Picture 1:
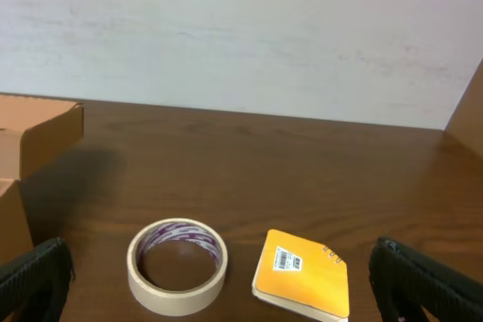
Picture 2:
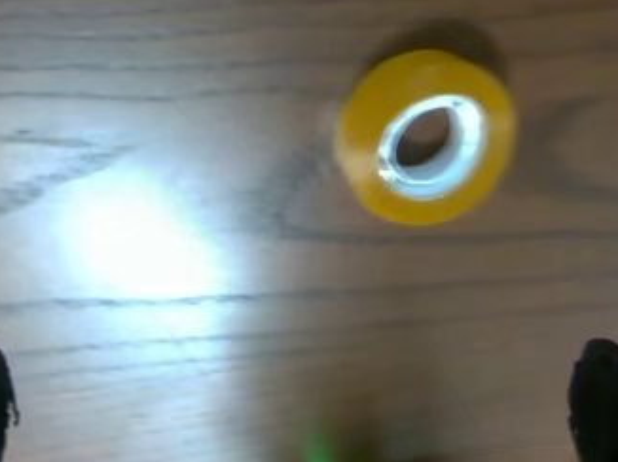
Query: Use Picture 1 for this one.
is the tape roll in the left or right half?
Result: left
